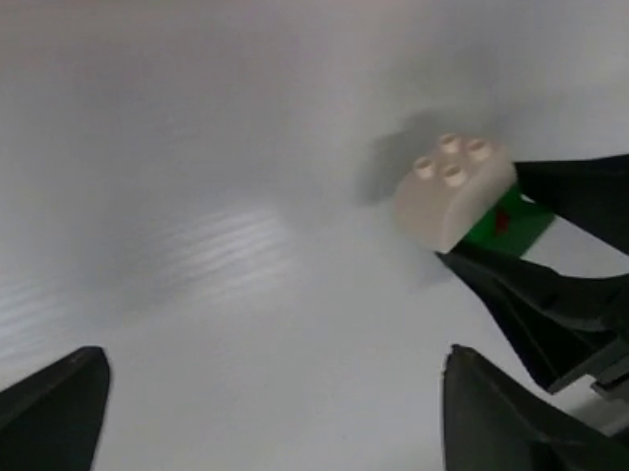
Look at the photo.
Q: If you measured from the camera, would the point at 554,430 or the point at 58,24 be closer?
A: That would be the point at 554,430.
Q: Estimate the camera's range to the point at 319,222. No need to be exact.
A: Its depth is about 0.31 m.
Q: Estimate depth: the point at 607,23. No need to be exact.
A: The point at 607,23 sits about 0.38 m away.
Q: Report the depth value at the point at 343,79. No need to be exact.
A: 0.29 m or so.
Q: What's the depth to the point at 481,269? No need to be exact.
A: Maybe 0.26 m.
